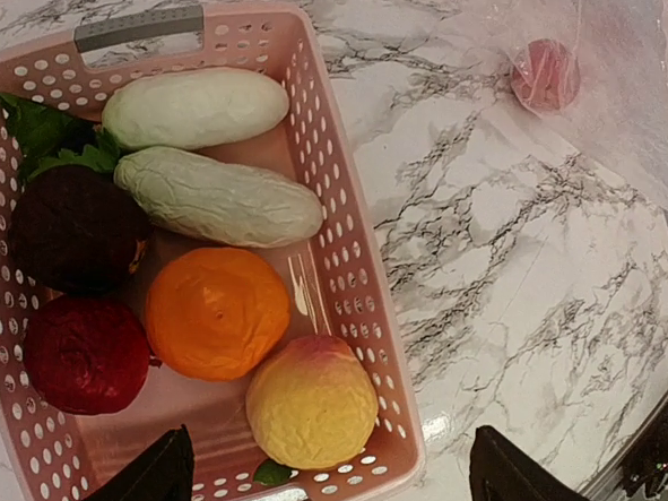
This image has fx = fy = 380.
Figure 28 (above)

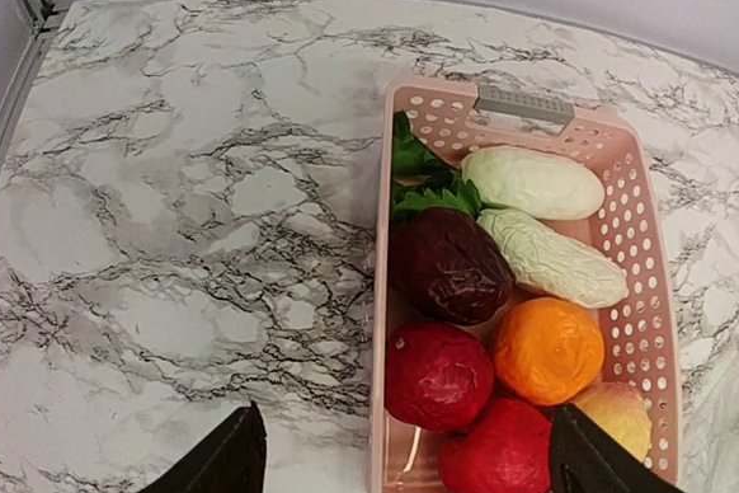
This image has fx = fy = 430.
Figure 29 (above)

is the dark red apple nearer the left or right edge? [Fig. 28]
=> left
